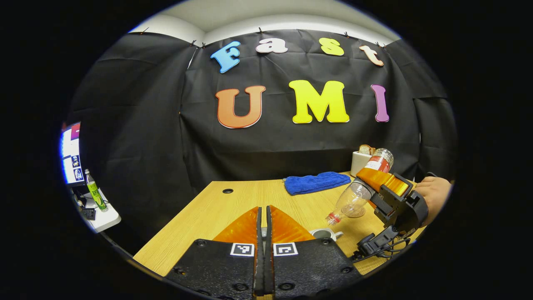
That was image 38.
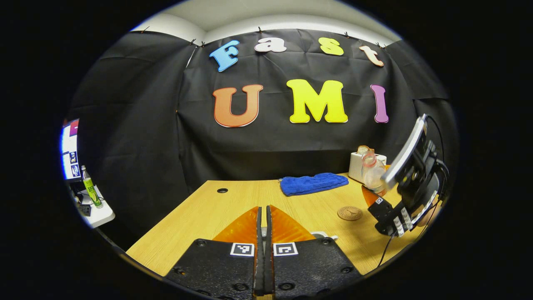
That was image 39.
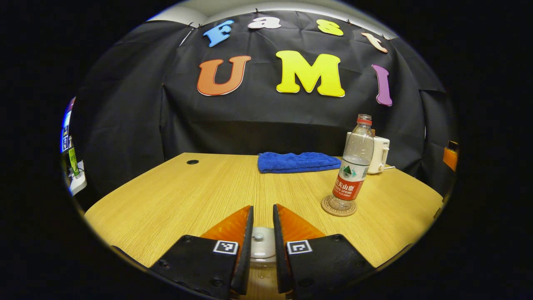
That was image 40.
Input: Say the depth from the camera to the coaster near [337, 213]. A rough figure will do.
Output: about 8 inches
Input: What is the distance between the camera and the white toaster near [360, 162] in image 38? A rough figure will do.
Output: about 22 inches
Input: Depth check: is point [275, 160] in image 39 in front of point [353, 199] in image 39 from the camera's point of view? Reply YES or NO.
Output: NO
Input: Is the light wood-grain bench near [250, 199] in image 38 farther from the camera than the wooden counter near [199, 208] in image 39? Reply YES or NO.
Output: YES
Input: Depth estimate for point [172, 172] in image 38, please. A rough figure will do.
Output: about 26 inches
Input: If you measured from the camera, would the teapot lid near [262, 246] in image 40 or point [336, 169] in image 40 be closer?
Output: the teapot lid near [262, 246] in image 40
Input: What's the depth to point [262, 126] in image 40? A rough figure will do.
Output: about 24 inches
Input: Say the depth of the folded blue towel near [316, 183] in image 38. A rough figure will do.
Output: about 22 inches
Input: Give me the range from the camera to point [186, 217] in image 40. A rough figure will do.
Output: about 8 inches
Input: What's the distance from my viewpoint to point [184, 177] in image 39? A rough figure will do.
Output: about 30 inches
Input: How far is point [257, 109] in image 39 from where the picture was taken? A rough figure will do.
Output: about 28 inches
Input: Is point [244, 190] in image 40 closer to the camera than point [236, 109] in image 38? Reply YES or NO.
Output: YES
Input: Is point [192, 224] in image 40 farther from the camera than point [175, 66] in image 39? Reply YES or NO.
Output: NO
